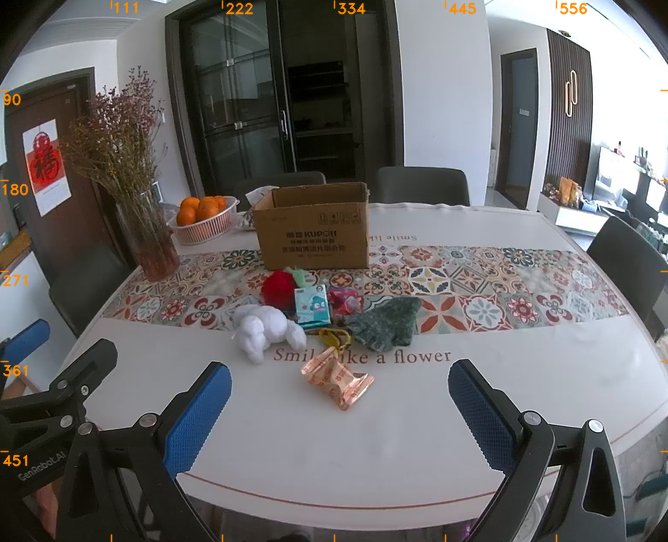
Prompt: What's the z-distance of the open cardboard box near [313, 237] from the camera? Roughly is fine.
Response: About 0.53 m.

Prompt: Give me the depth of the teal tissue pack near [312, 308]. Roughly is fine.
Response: About 0.42 m.

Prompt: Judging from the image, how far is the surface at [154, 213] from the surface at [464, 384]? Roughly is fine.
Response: About 0.73 m.

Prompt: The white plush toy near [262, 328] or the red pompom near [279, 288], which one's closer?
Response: The white plush toy.

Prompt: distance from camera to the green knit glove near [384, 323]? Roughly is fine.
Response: About 0.40 m.

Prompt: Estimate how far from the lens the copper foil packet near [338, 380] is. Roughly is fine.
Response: About 0.32 m.

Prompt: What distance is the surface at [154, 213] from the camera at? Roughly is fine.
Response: About 0.56 m.

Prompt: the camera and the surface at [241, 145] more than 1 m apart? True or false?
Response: True.

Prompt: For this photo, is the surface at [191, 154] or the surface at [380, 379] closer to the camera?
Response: The surface at [380, 379].

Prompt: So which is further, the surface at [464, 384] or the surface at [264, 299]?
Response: The surface at [264, 299].

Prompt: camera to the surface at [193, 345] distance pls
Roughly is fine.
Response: About 0.42 m.

